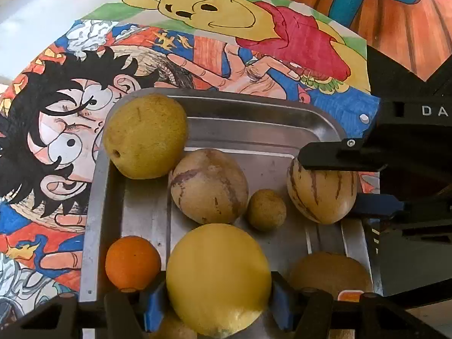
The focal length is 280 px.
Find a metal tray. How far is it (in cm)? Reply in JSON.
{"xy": [263, 132], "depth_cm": 23.1}
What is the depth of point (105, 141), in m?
0.161
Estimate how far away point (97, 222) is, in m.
0.163
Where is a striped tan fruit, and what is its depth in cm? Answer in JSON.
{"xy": [322, 195], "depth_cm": 16.9}
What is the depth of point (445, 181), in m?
0.116
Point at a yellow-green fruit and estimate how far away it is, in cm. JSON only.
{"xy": [217, 274], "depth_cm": 11.5}
